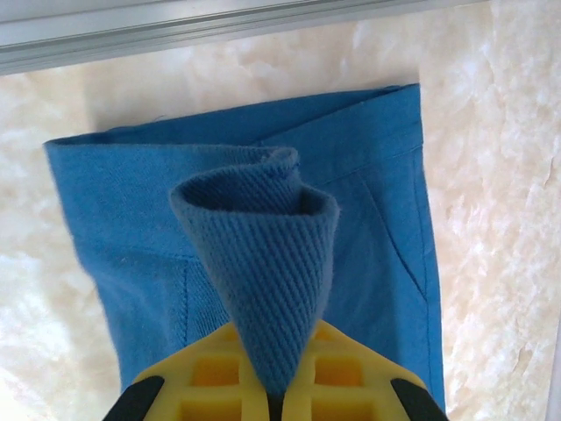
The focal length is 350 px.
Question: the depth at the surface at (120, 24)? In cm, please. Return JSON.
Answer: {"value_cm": 16.3}

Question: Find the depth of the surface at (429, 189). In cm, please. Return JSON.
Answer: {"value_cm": 26.0}

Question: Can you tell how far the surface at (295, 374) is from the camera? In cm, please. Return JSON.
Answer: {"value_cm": 6.5}

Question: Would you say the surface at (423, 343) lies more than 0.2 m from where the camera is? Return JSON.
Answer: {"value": true}

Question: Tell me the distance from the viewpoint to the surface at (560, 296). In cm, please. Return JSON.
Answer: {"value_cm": 37.7}

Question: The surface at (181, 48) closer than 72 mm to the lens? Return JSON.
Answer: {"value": false}

